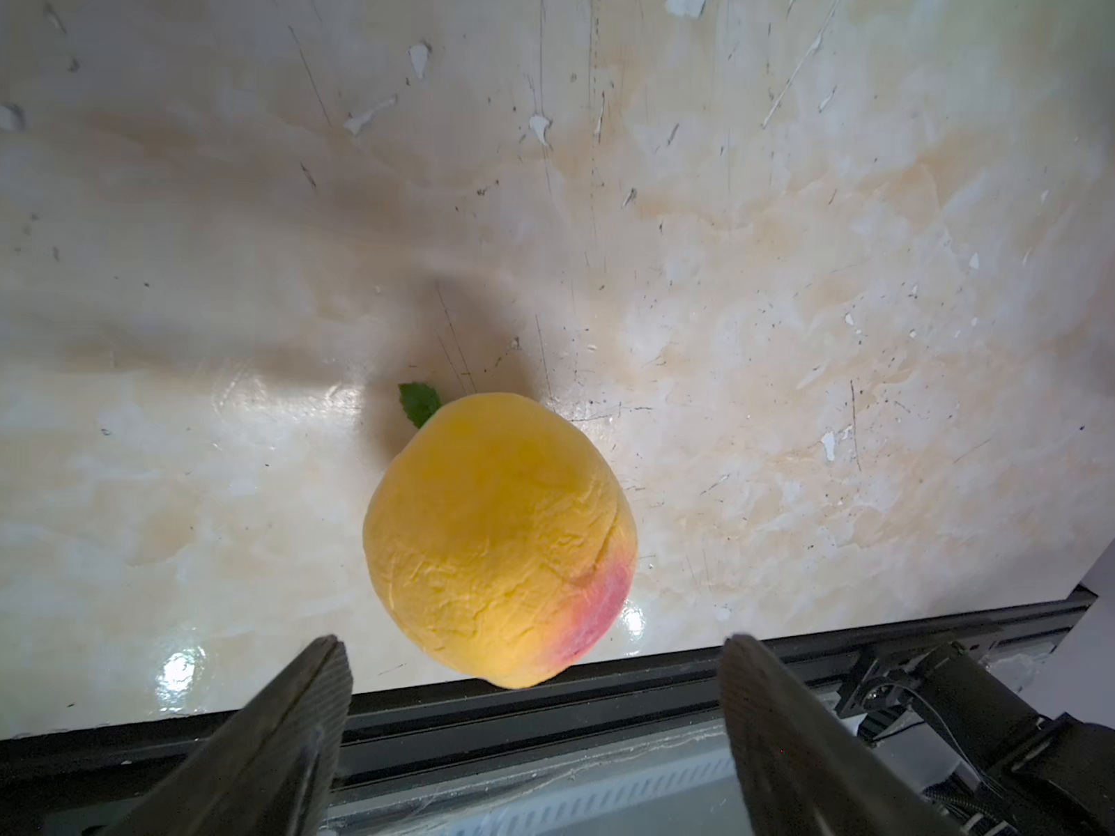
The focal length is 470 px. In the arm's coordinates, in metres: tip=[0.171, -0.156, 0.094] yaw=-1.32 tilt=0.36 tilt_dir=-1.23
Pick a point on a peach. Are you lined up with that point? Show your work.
Peach: at (498, 540)
Where the gripper would land: (508, 621)
Offset right in the picture ≈ 0.001 m
Offset up in the picture ≈ 0.015 m
Picture right, in the arm's axes = (cos(yaw), sin(yaw)) = (cos(-1.32), sin(-1.32)) = (0.248, -0.969)
Picture up, in the arm's axes = (-sin(yaw), cos(yaw)) = (0.969, 0.248)
Move = offset right · picture right + offset up · picture up = 0.001 · (0.248, -0.969) + 0.015 · (0.969, 0.248) = (0.015, 0.003) m
Goal = tip + move = (0.171, -0.156) + (0.015, 0.003) = (0.186, -0.153) m
Length of the move = √(0.015² + 0.003²) = 0.015 m
Lined up (within 0.02 m)? 0.015 < 0.02, so yes
